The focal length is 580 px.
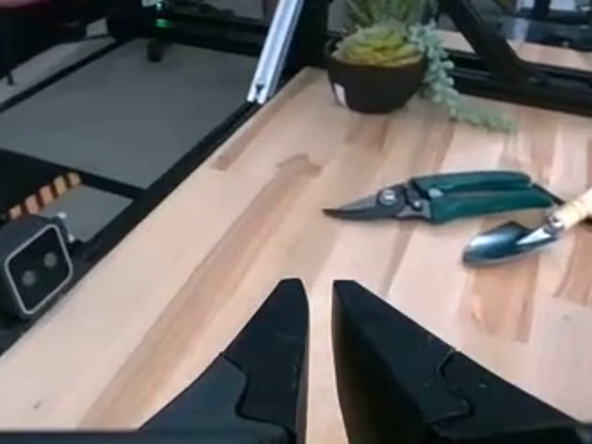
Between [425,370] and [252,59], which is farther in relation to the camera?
[252,59]

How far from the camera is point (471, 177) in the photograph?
0.452 m

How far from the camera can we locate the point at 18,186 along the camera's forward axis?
73.35 inches

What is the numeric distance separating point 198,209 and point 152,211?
1.37 inches

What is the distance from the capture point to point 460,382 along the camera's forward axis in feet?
0.223

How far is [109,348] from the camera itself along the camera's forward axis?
332 mm

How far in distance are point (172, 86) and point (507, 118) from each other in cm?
220.9

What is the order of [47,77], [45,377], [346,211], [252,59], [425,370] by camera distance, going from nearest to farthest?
[425,370]
[45,377]
[346,211]
[252,59]
[47,77]

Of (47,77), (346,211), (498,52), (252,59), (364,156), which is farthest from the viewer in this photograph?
(47,77)

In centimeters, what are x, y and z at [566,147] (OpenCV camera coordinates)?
(24.0, -6.7, 52.4)

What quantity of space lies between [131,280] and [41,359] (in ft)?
0.244

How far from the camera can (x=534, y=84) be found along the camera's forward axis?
58.0 centimetres

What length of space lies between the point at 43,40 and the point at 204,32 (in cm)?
265.3

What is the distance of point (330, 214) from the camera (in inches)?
17.19

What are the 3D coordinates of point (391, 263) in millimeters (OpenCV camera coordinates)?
(64, 27, 396)

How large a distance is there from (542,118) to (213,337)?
40.2cm

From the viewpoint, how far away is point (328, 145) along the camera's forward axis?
520 millimetres

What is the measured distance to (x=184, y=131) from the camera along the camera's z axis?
224.1 cm

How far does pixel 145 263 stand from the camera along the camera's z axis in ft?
1.279

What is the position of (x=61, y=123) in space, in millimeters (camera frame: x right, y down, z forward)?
(-938, -392, 2280)

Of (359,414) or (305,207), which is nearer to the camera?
(359,414)

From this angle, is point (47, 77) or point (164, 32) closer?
point (164, 32)

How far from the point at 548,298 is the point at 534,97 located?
0.283m
